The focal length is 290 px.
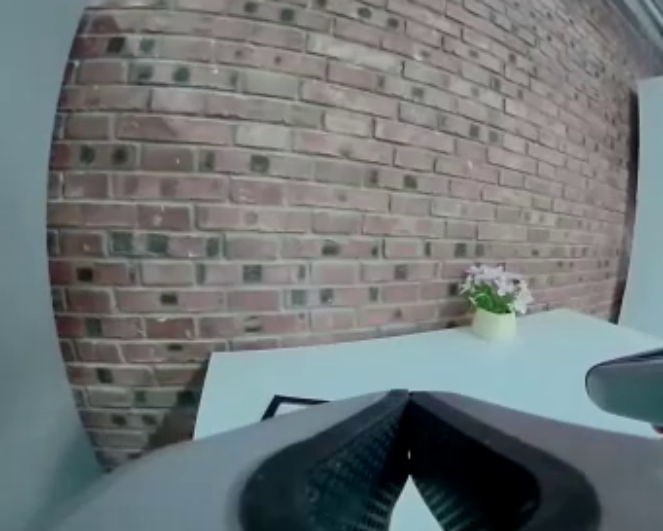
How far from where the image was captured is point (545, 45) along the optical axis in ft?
2.267

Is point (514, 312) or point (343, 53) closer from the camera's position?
point (343, 53)

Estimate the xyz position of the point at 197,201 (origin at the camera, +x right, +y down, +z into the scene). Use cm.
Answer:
(-27.5, -12.6, 58.5)

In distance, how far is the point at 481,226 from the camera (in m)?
0.763

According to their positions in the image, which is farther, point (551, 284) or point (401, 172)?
point (551, 284)

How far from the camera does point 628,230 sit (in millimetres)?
1004

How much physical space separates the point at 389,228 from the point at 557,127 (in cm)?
75.6

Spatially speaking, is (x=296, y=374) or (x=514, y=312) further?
(x=514, y=312)

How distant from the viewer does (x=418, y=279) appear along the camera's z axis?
0.742 metres

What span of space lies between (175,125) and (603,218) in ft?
5.081

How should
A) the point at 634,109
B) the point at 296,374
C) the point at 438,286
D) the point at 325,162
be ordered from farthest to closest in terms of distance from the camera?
the point at 634,109 > the point at 438,286 > the point at 325,162 > the point at 296,374

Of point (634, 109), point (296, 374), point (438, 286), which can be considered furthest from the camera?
point (634, 109)

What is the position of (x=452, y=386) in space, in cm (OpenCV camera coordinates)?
(21.8, 23.3, 50.1)

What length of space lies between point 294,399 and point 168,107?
23.37 inches

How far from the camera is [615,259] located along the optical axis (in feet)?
3.285

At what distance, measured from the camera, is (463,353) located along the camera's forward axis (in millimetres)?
628

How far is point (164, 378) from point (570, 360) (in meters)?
0.939

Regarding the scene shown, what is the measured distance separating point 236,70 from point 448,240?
65.1 cm

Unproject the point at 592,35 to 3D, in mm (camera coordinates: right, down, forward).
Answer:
(1080, -1021, 731)

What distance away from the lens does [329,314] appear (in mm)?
701

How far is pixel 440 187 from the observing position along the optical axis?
0.707m

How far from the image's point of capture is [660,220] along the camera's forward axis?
78.7 cm

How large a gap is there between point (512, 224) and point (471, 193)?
199mm
